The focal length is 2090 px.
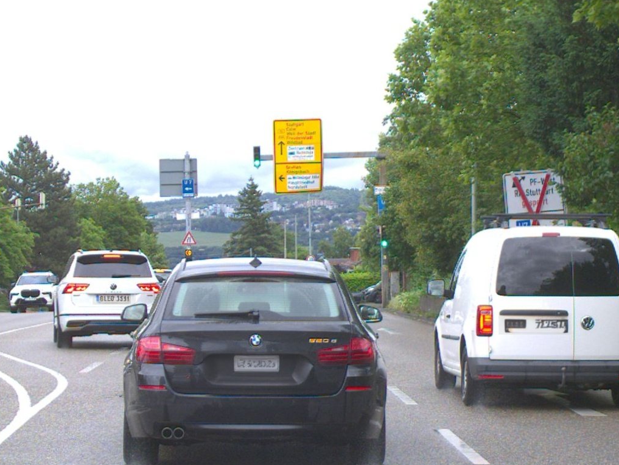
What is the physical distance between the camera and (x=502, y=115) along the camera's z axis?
155 feet

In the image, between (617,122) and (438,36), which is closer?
(617,122)

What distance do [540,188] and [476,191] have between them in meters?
13.9

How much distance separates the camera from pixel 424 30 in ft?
185

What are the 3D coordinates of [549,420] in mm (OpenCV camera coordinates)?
(2207, 1720, 19252)

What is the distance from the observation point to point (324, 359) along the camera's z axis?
43.9 feet

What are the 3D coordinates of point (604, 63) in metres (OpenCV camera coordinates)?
(4.89, -2.79, 34.88)

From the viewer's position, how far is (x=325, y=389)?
1333 cm

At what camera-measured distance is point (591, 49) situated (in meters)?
34.7

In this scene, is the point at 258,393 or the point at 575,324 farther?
the point at 575,324

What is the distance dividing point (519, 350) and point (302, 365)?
22.1 ft

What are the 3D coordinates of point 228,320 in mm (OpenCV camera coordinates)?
(-524, 565, 13436)

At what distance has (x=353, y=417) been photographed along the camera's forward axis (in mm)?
13236

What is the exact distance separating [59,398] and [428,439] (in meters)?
5.47

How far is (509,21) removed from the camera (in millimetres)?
46134

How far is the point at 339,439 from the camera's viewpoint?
13.3m

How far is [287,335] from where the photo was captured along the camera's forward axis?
1338cm

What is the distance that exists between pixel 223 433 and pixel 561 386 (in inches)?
280

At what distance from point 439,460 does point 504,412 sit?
4.60 m

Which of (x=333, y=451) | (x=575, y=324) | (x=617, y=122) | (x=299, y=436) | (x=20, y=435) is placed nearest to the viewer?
(x=299, y=436)

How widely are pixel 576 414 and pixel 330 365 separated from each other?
7488 millimetres

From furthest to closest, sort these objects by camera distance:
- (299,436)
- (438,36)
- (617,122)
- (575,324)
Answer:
(438,36), (617,122), (575,324), (299,436)

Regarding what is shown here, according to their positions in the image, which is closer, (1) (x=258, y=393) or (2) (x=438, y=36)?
(1) (x=258, y=393)
